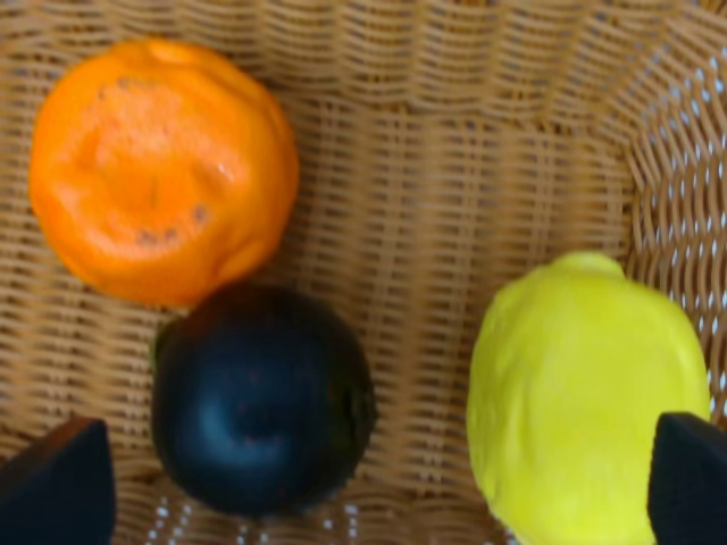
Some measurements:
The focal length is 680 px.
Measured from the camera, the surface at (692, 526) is 10.5 cm away.
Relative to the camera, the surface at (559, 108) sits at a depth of 22.9 cm.
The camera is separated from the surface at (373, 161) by 23.3 cm.
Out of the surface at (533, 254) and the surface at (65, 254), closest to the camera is the surface at (65, 254).
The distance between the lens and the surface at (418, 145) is 23.5 cm.
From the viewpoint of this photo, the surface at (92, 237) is 17.4 cm away.
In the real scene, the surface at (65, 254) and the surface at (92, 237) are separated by 1.2 cm, point to point.
